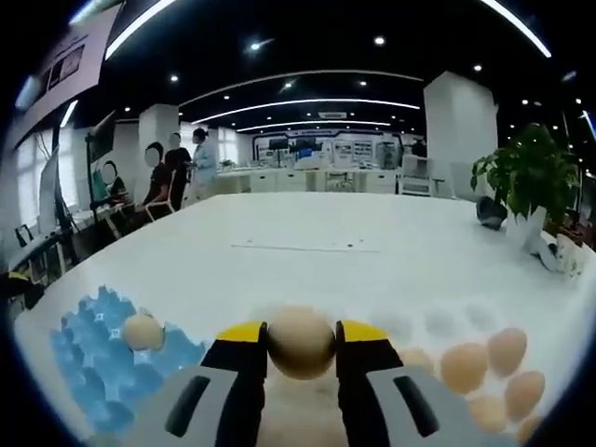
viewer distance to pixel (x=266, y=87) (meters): 3.58
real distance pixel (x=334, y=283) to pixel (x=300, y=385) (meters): 0.15
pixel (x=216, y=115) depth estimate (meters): 4.64
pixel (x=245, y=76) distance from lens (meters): 2.99
